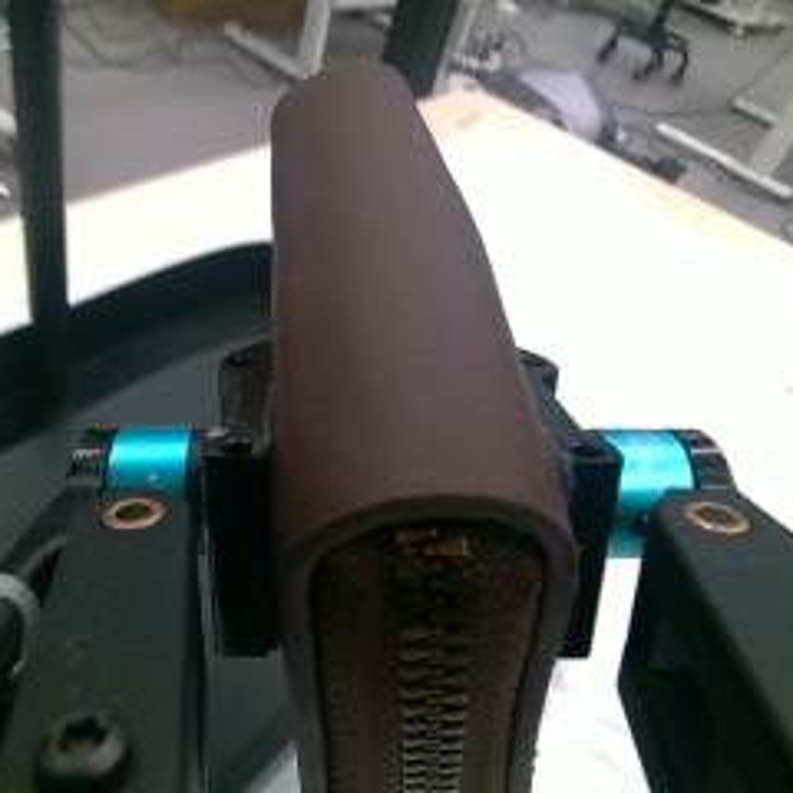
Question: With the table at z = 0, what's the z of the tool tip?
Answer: 11.8 cm

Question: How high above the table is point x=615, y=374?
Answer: 0.0 cm

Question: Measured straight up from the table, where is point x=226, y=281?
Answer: 2.6 cm

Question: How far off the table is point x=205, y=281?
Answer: 2.8 cm

